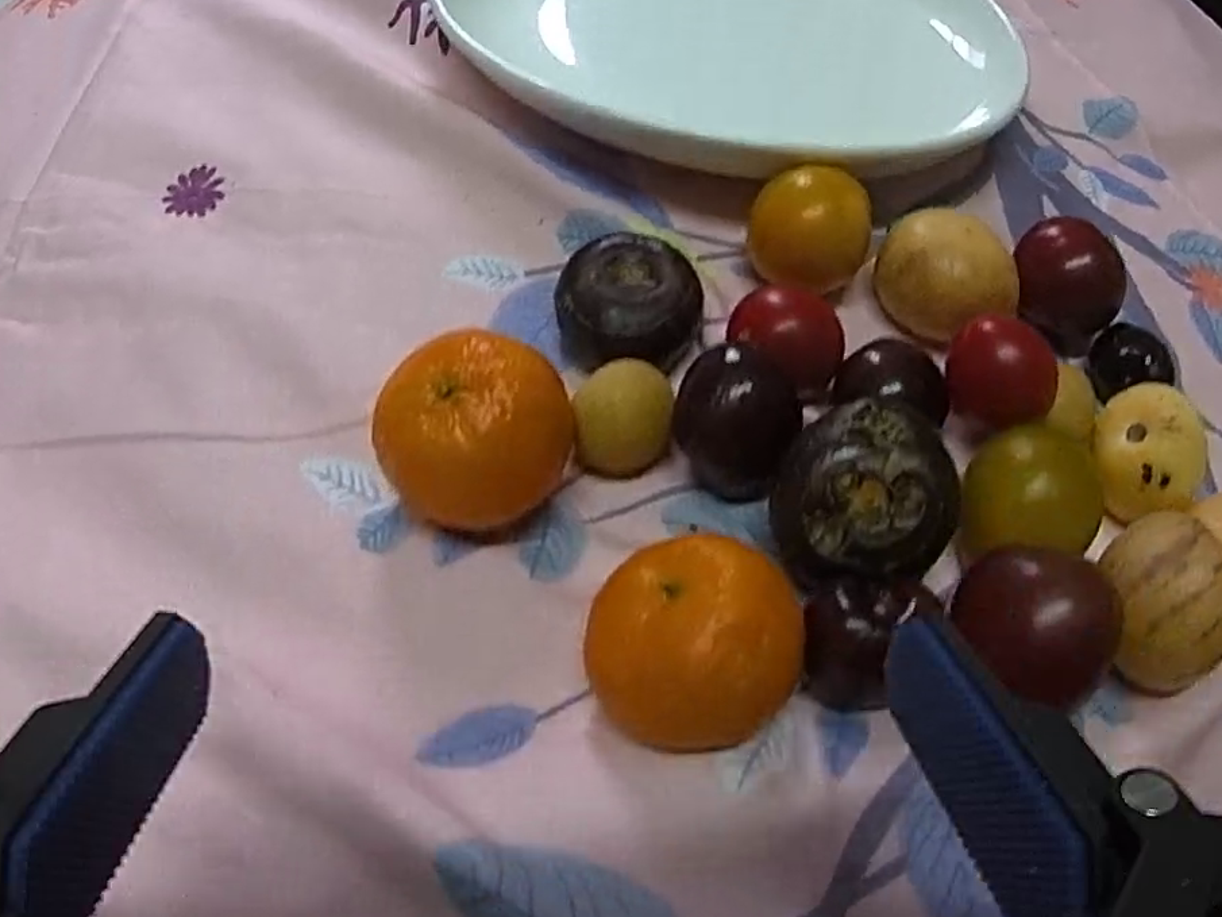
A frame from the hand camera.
A grasp on the orange at x=697, y=634 requires a jaw opening of about 4.3 cm.
From where the picture was taken, the orange at x=697, y=634 is about 14.7 cm away.
A string stretched from the white plate at x=697, y=24 to the orange at x=697, y=634 would measure 28.1 cm.
